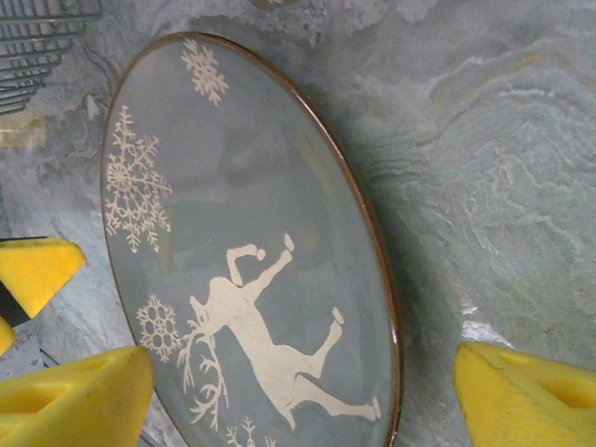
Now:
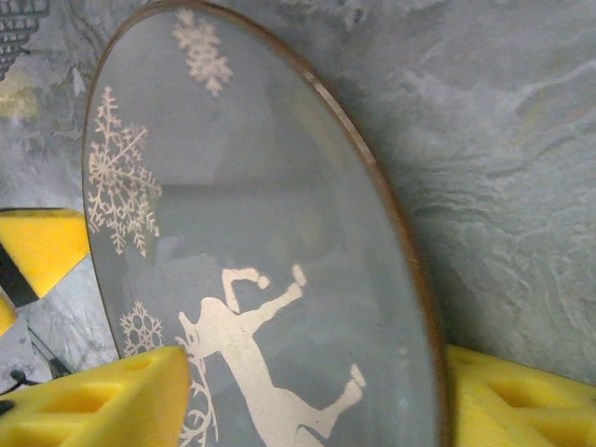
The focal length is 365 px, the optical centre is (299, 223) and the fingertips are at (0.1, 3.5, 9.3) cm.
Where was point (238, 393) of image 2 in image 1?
[245, 358]
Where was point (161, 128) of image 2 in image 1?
[170, 136]
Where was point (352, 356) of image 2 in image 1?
[332, 300]
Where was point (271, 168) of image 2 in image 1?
[261, 157]
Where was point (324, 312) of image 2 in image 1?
[310, 269]
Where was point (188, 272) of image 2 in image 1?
[197, 259]
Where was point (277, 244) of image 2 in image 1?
[270, 219]
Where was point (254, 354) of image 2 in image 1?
[256, 319]
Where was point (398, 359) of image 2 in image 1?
[363, 291]
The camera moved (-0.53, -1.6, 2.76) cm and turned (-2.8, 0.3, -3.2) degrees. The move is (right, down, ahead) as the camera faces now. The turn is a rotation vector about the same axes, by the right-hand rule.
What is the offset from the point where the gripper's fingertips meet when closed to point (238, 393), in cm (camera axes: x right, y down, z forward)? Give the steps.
Match in image 1: (245, 358)
Lens distortion: small
Corrected for the turn = (245, 358) rotated by (2.8, -0.3, 3.2) degrees = (237, 335)
Parallax in y = 335 − 393 = -58 px
Pixels from centre = 335 − 223 = 112 px
Depth = (focal length × move down − pixels from centre × move ahead) ÷ parallax = (365 × (-1.6) − 112 × 2.76) ÷ (-58) = (-584 − 309.12) ÷ (-58) = -893.12 ÷ (-58) = 15.4 cm
Right of the camera = (x − centre x) × depth ÷ focal length = (238 − 299) × 15.4 ÷ 365 = -2.6 cm
Down from the camera = (y − centre y) × depth ÷ focal length = (393 − 223) × 15.4 ÷ 365 = 7.2 cm
From the fingertips = (right, down, depth) − fingertips = (-2.6, 7.2, 15.4) − (0.1, 3.5, 9.3) = (-2.7, 3.7, 6.1) cm
Would closing now pinch that exact spot? no
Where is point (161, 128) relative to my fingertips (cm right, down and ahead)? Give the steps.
Match in image 1: (170, 136)
Lens distortion: small
Corrected for the turn = (170, 136) rotated by (2.8, -0.3, 3.2) degrees = (172, 109)
Parallax in y = 109 − 128 = -19 px
Pixels from centre = 109 − 223 = -114 px
Depth = (focal length × move down − pixels from centre × move ahead) ÷ parallax = (365 × (-1.6) − (-114) × 2.76) ÷ (-19) = (-584 − (-314.64)) ÷ (-19) = -269.36 ÷ (-19) = 14.2 cm
Right of the camera = (x − centre x) × depth ÷ focal length = (161 − 299) × 14.2 ÷ 365 = -5.4 cm
Down from the camera = (y − centre y) × depth ÷ focal length = (128 − 223) × 14.2 ÷ 365 = -3.7 cm
From the fingertips = (right, down, depth) − fingertips = (-5.4, -3.7, 14.2) − (0.1, 3.5, 9.3) = (-5.5, -7.2, 4.9) cm
Would closing now pinch that exact spot? no
